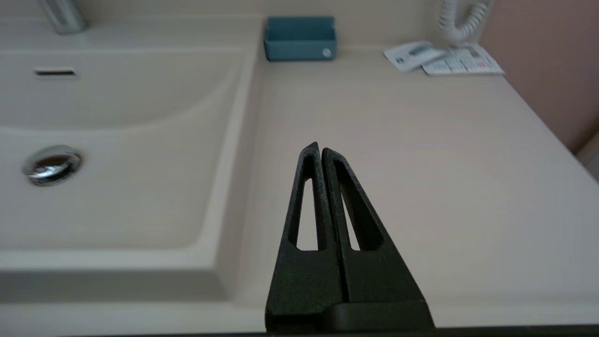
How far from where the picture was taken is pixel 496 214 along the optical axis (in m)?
0.30

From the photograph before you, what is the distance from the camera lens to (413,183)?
13.10 inches

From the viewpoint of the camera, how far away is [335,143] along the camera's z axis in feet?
1.24

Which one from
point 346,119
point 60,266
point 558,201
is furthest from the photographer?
point 346,119

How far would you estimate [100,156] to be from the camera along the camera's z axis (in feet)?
1.45

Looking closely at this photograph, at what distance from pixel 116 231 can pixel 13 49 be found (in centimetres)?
35.5

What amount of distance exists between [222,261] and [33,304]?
0.550ft

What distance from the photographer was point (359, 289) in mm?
69

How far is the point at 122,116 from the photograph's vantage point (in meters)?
0.47

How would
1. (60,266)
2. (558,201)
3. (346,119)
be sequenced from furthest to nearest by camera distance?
(346,119), (558,201), (60,266)

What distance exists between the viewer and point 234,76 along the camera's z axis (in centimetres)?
43.1

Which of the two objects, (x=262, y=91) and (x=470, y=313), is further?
(x=262, y=91)

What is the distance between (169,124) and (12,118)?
27.3cm

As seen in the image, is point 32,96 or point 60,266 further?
point 32,96

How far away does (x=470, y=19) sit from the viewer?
47.0cm

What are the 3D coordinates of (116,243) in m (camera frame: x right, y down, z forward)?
(-0.201, 0.080, 0.325)

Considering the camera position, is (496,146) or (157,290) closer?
(157,290)

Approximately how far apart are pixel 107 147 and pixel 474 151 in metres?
0.51

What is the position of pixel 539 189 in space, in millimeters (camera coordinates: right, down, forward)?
(254, 21, 318)

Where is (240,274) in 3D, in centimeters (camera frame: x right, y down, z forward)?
(-5.4, 9.3, 26.9)

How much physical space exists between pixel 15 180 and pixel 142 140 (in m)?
0.19

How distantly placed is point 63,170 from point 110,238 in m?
0.17

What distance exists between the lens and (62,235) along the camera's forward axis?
1.136 feet
